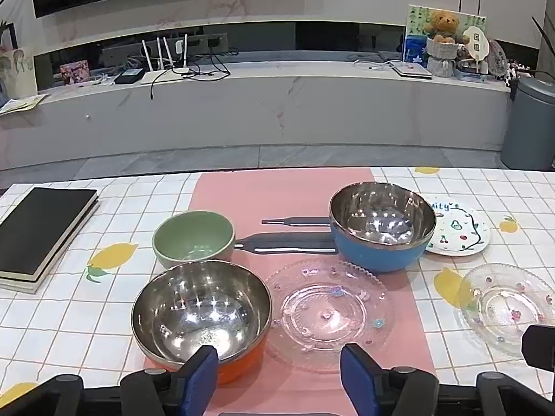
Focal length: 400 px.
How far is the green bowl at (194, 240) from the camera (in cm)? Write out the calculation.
Physical size ≈ 9.8 cm
Opposite edges: (152, 243), (234, 231)
Size in pixels = √((234 − 152)² + (243 − 231)²) = 83 px
Distance from the camera = focal length × physical size ÷ size in pixels = 400 × 9.8 ÷ 83 = 47.2 cm
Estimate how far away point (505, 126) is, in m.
1.533
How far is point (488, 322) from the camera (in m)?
0.411
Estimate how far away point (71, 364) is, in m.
0.382
